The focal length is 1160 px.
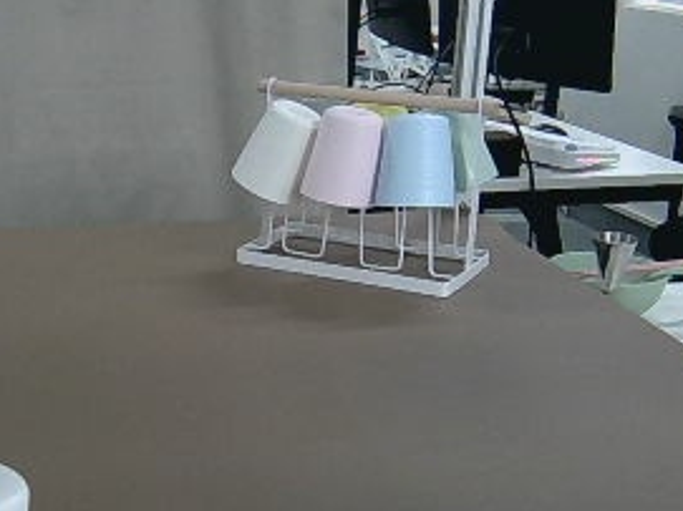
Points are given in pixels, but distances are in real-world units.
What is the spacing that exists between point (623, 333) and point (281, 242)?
1.231 ft

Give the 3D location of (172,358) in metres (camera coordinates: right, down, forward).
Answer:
(-0.136, 0.083, 0.930)

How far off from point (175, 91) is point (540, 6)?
28.22 inches

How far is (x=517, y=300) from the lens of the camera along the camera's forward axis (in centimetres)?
111.9

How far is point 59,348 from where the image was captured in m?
0.94

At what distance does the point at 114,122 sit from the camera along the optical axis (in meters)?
1.90

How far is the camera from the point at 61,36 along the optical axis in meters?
1.84

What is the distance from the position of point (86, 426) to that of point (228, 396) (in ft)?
0.38

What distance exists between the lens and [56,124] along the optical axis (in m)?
1.87

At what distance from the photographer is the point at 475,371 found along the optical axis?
939 mm

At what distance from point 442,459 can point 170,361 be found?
0.26 metres

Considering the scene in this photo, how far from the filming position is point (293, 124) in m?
1.13

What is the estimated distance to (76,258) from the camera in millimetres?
1195

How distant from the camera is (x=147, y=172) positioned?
6.354ft

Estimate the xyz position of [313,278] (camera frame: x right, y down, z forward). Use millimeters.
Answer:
(-28, 23, 1163)

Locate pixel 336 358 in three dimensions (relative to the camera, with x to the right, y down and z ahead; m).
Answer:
(-0.004, 0.084, 0.949)

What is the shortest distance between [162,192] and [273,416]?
1.17 meters

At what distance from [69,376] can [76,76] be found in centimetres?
107.5
